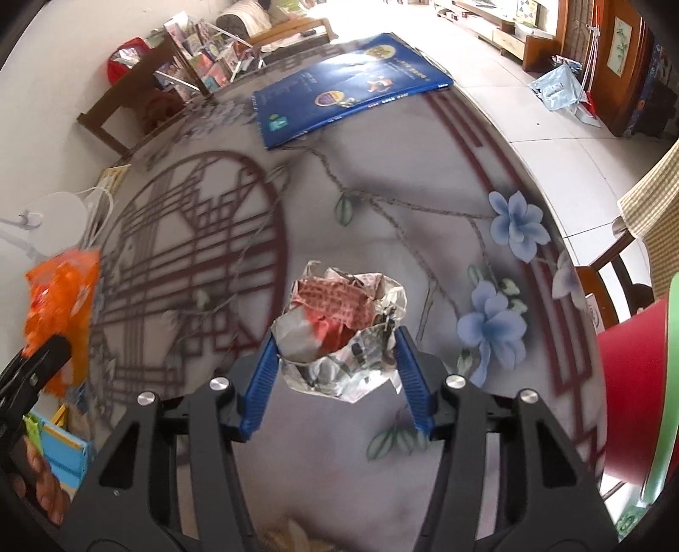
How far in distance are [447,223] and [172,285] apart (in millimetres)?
277

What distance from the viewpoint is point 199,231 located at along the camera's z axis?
260 millimetres

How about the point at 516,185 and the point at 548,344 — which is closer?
the point at 548,344

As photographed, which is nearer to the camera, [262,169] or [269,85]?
[262,169]

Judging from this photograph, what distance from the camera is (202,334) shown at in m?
0.210

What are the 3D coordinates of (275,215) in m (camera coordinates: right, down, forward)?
(-0.058, -0.047, 0.236)

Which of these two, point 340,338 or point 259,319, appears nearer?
point 340,338

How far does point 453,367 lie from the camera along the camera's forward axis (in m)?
0.152

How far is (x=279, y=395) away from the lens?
17.4 cm

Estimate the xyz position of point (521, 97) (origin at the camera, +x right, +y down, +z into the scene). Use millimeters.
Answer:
(1241, -1137, 1152)

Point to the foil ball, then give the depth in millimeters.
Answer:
[344, 323], 104 millimeters

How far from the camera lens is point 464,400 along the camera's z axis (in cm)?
6.4

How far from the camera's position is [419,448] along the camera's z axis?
136 millimetres

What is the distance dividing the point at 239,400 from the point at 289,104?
34.3cm

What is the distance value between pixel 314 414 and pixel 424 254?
140 millimetres

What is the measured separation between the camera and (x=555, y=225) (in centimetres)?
16.2

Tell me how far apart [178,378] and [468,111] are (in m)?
0.415

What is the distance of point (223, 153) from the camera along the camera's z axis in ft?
1.008
